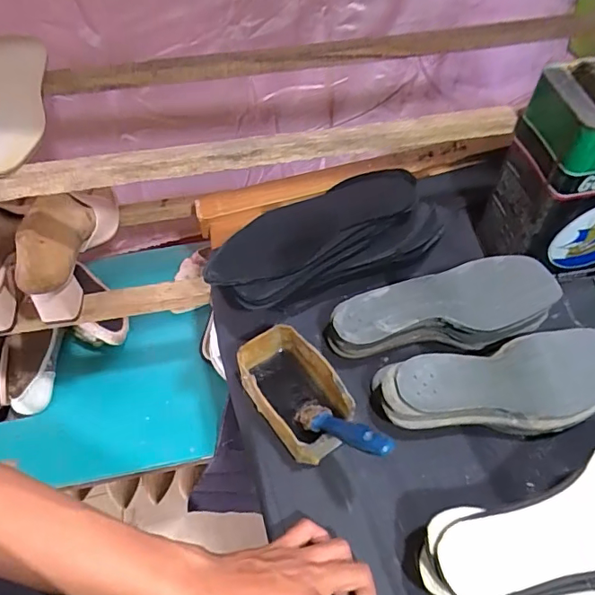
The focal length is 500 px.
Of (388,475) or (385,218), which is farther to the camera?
(385,218)

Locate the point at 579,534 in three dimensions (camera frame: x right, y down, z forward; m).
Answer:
(0.225, 0.189, 0.404)

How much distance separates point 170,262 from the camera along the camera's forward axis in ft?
3.134

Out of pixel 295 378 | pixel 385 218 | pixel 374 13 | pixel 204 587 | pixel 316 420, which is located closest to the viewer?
pixel 204 587

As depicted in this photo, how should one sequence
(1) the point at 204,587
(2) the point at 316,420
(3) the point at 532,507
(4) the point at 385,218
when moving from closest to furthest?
1. (1) the point at 204,587
2. (3) the point at 532,507
3. (2) the point at 316,420
4. (4) the point at 385,218

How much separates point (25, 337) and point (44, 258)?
0.960ft

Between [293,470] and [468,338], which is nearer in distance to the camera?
[293,470]

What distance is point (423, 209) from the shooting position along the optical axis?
0.611 m

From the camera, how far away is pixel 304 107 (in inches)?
40.17

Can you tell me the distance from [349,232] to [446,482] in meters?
0.273

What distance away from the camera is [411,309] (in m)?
0.534

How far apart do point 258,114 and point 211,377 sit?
527 millimetres

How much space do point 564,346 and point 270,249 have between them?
326mm

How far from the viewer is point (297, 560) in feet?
1.349

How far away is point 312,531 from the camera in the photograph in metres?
0.450

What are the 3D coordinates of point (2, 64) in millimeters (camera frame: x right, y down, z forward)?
(-343, -271, 580)

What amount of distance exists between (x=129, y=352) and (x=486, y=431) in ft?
1.975

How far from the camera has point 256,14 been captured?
0.830m

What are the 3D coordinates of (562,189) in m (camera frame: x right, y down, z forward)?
(0.257, -0.105, 0.487)

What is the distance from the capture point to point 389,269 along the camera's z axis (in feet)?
2.111

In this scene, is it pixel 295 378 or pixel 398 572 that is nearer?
pixel 398 572

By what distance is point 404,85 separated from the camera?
978mm

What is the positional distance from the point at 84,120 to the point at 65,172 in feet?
1.630
